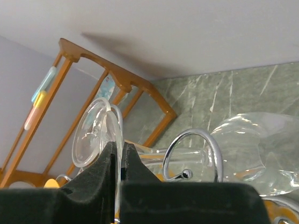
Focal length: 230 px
What is the depth separation between the surface at (185,48) and the surface at (45,39), the farther of the two? (in mm) 145 mm
Is the camera more than 300 mm away from the surface at (106,89)? yep
Is the surface at (295,197) set back farther from the camera than the surface at (27,104)? nope
How far is the surface at (128,21) from where the picture was taken? (in mm) 465 mm
How far from the camera would you say the surface at (231,91) is? (in mm) 519 mm
What distance is there between the surface at (231,91) and the surface at (295,197)? (in mm) 234 mm
